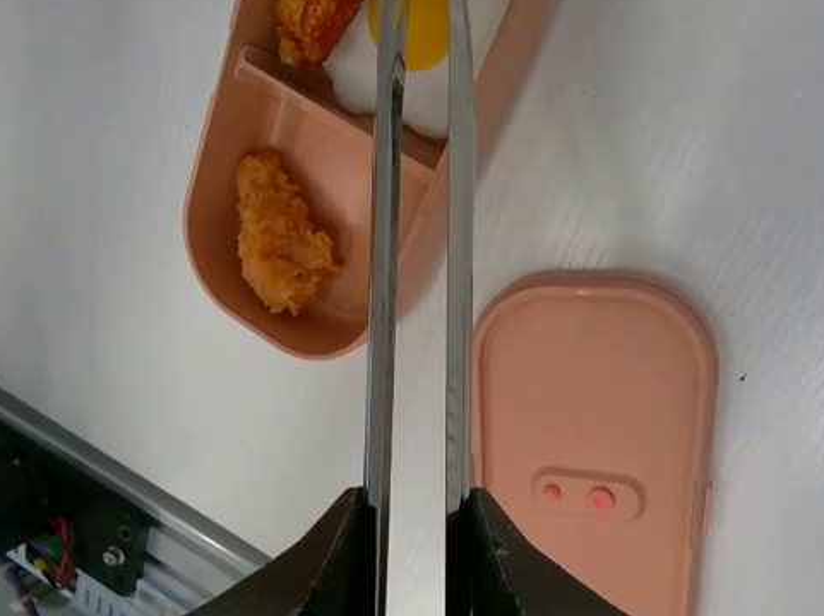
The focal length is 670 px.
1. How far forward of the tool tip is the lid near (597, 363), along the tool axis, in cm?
Roughly 10.5cm ahead of the tips.
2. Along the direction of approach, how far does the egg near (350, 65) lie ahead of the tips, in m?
Something like 0.194m.
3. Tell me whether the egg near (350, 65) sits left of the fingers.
yes
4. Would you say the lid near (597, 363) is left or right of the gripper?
That's right.
